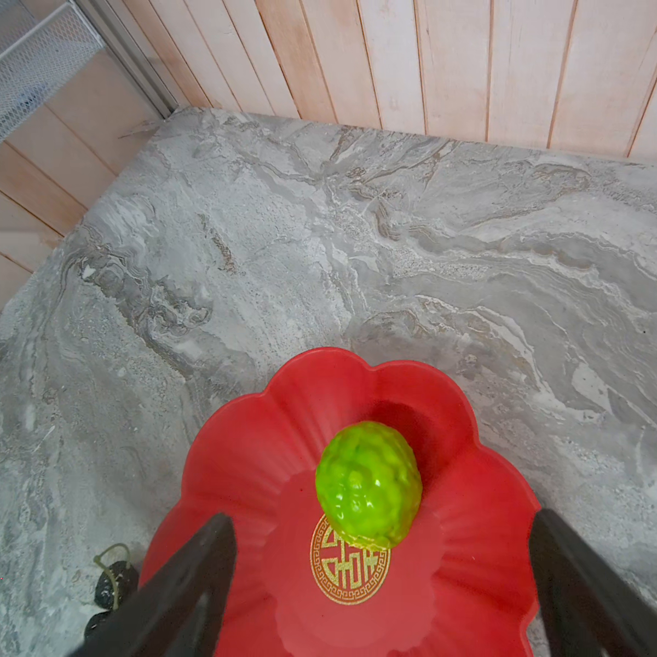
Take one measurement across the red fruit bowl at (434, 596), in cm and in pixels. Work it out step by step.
Real span ≈ 23.8 cm
Opposite edges: (178, 502), (537, 502)
Span in pixels = 537 - 178 = 359 px
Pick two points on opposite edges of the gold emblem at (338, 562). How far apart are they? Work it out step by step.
Real span ≈ 5.6 cm
Opposite edges: (310, 548), (380, 585)
Span in pixels = sqrt((380 - 310)^2 + (585 - 548)^2) = 79 px
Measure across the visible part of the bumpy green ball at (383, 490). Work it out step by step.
Real span ≈ 6.5 cm
Opposite edges: (318, 465), (419, 505)
Span in pixels = sqrt((419 - 318)^2 + (505 - 465)^2) = 109 px
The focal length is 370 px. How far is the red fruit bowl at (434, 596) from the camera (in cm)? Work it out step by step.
Distance = focal length * real span / span in pixels = 370 * 23.8 / 359 = 24.5 cm
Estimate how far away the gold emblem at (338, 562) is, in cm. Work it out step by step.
Distance = focal length * real span / span in pixels = 370 * 5.6 / 79 = 26.2 cm
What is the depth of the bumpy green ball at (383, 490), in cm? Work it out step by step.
Distance = focal length * real span / span in pixels = 370 * 6.5 / 109 = 22.1 cm
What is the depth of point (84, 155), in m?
0.584
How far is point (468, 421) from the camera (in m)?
0.234
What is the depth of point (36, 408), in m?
0.401
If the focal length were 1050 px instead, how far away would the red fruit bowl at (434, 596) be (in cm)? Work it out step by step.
Distance = focal length * real span / span in pixels = 1050 * 23.8 / 359 = 69.6 cm
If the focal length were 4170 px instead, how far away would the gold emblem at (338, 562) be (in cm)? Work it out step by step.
Distance = focal length * real span / span in pixels = 4170 * 5.6 / 79 = 295.6 cm
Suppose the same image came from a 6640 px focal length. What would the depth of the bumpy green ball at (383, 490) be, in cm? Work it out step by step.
Distance = focal length * real span / span in pixels = 6640 * 6.5 / 109 = 396.0 cm
